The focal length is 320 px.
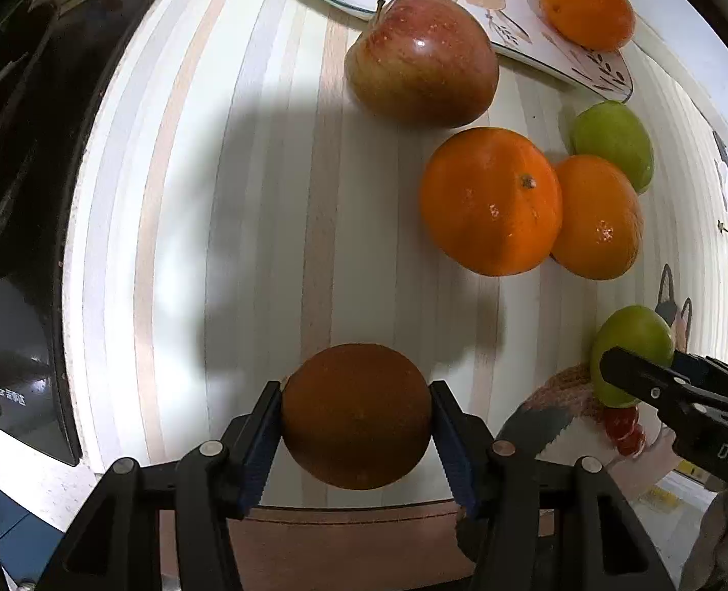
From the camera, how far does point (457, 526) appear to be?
142mm

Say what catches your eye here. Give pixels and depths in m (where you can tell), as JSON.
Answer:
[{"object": "red apple", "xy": [421, 60], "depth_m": 0.085}, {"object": "plate", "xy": [516, 36]}, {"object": "orange", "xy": [587, 10]}, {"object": "dull brown fruit", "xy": [354, 414], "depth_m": 0.087}, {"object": "striped tabletop", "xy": [270, 204], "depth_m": 0.129}]

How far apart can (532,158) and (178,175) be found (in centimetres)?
15.5

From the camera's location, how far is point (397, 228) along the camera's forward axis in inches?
5.39

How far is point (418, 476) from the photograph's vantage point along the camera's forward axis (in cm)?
13.8

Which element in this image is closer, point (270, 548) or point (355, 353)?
point (355, 353)

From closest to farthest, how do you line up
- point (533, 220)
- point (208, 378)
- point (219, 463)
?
point (219, 463) → point (533, 220) → point (208, 378)

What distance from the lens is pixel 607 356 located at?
0.12 metres

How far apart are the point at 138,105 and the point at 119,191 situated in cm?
5.5

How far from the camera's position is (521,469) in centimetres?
6.1

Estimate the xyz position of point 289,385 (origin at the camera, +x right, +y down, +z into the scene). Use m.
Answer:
(-0.025, 0.030, 0.099)

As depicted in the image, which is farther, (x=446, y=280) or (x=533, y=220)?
(x=446, y=280)

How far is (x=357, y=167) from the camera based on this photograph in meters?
0.14

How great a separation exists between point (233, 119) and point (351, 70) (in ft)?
0.21

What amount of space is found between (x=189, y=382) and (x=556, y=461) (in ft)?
0.71

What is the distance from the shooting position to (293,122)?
13.0 cm

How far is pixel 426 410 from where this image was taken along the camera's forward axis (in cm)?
9.5

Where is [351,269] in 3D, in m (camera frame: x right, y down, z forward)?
(-0.005, -0.011, 0.134)
